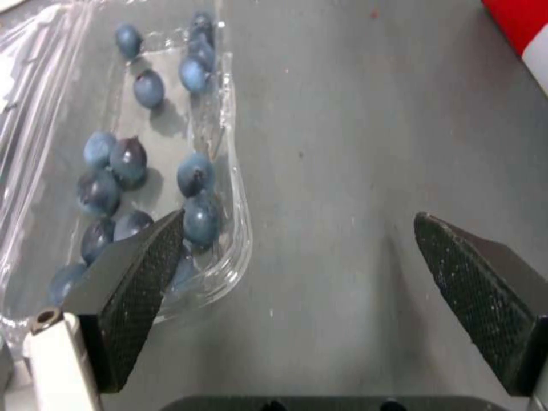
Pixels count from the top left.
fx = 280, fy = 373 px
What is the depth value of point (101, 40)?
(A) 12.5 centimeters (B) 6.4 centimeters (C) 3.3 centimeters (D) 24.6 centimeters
D
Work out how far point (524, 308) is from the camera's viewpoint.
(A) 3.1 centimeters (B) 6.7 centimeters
B
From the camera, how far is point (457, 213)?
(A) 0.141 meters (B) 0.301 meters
A
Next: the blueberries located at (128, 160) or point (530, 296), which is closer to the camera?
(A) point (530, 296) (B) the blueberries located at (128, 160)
A
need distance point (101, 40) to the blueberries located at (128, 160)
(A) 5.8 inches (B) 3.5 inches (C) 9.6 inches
A
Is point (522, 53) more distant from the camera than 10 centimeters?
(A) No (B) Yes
B
